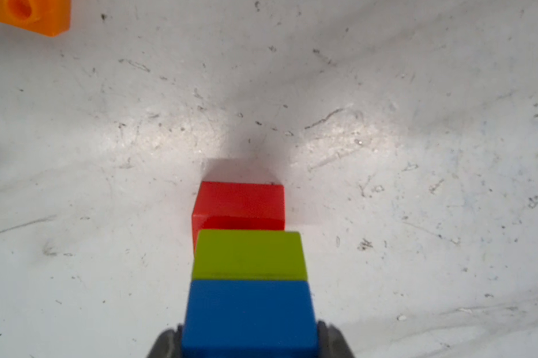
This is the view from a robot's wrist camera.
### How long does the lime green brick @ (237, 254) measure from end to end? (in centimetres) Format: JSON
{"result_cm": 3}

